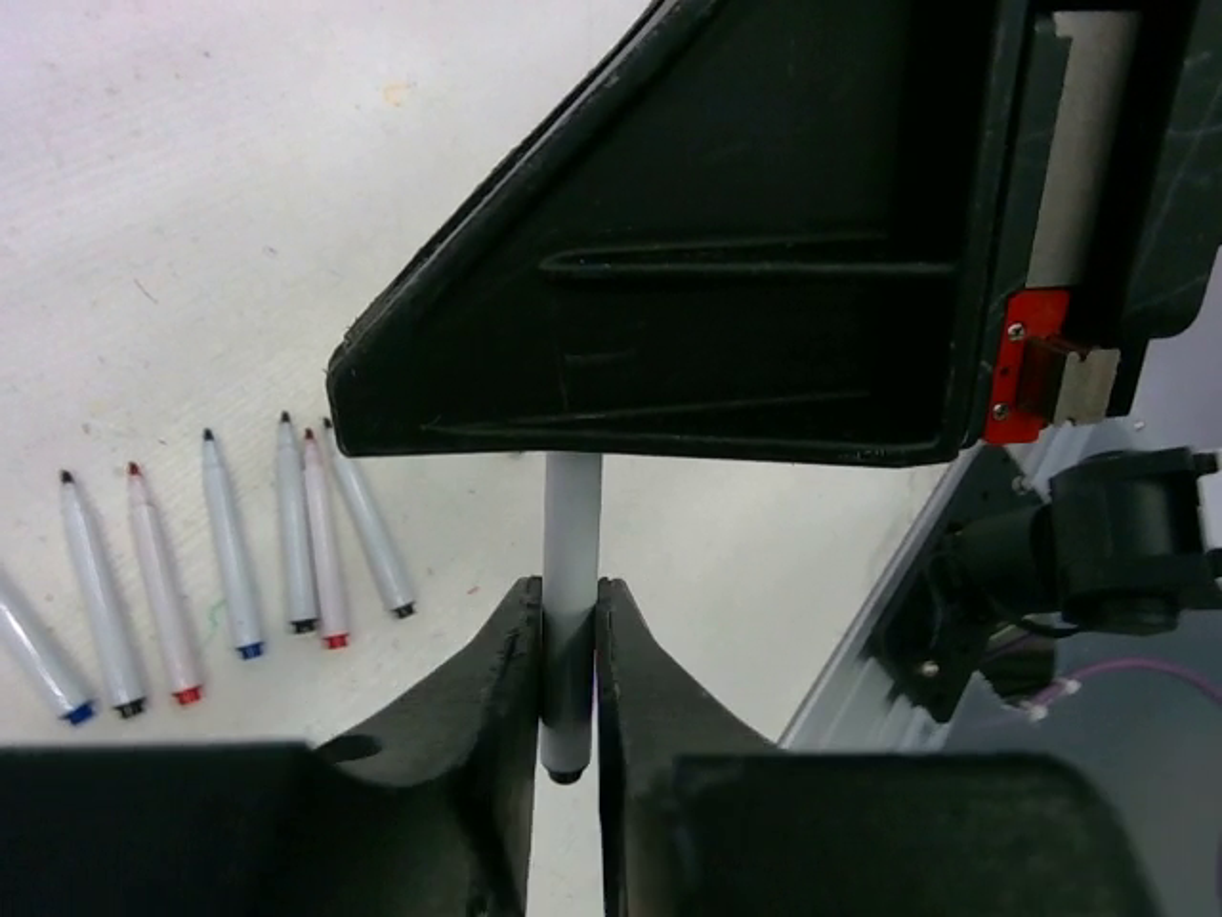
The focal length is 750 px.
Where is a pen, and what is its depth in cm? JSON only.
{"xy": [111, 640], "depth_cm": 25.2}
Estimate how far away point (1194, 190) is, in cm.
7.8
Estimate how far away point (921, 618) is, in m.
0.442
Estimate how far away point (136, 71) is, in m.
0.303
